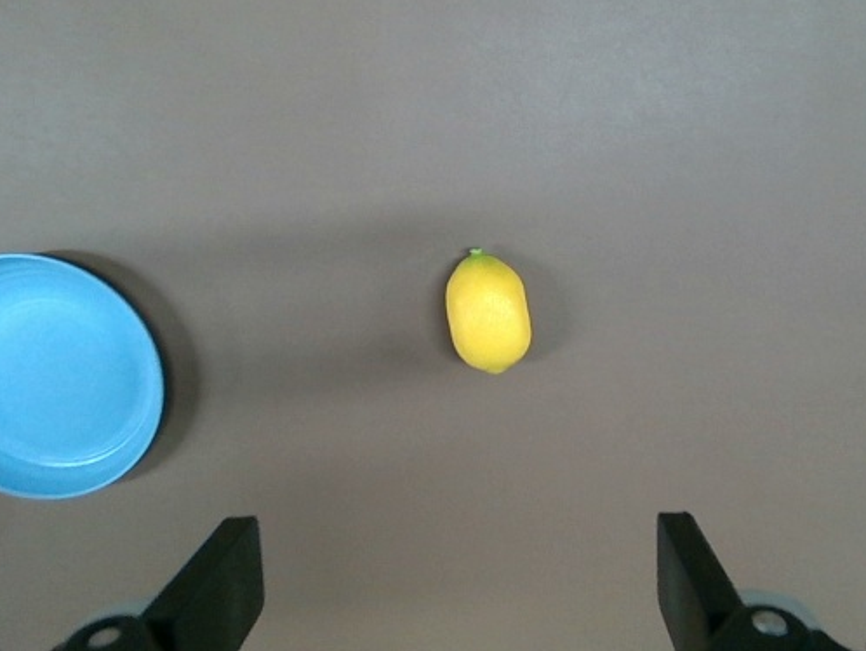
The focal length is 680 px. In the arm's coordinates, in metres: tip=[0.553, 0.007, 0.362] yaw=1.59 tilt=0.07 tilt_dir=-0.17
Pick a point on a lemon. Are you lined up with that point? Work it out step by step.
Lemon: pixel (489, 312)
Where the gripper would land: (491, 277)
Gap right in the image ~ -0.001 m
Gap up in the image ~ -0.023 m
Image right, in the arm's axes = (cos(yaw), sin(yaw)) = (cos(1.59), sin(1.59)) = (-0.019, 1.000)
Image up, in the arm's axes = (-sin(yaw), cos(yaw)) = (-1.000, -0.019)
Move = gap right * image right + gap up * image up = -0.001 * (-0.019, 1.000) + (-0.023) * (-1.000, -0.019) = (0.023, -0.001) m
Target = tip + move = (0.553, 0.007) + (0.023, -0.001) = (0.576, 0.006) m
Length of the move = sqrt(0.023**2 + (-0.001)**2) = 0.023 m
Lined up (within 0.02 m)? 0.023 >= 0.02, so no
